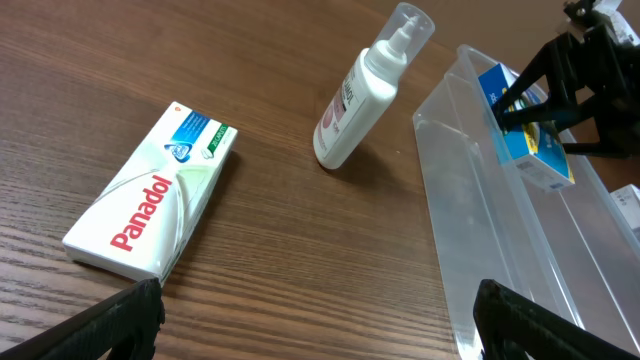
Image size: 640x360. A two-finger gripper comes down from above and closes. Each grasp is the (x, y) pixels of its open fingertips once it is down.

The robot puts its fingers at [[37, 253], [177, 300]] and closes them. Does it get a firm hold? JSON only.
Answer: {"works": false, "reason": "off_balance"}

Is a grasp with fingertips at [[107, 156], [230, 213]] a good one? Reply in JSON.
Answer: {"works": true}

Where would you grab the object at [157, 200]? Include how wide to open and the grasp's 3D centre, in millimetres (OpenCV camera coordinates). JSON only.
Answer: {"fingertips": [[110, 168], [219, 214]], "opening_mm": 75, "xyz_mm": [-103, 8, 216]}

